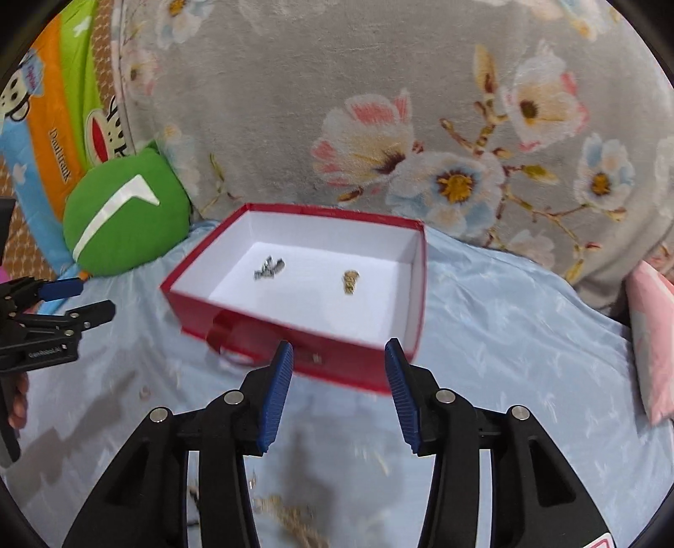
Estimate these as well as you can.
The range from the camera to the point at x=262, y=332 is 26.9 centimeters.
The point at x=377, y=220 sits 41.4 centimeters from the camera.
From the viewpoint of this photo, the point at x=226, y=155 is 45.0 centimeters away.
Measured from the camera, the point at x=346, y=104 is 34.2 centimeters away.
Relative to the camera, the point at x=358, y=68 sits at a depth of 29.1 centimeters.
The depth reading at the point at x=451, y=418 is 6.4 centimeters.
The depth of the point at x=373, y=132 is 37.0 centimeters.
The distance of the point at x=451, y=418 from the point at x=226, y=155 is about 55.3 centimeters.
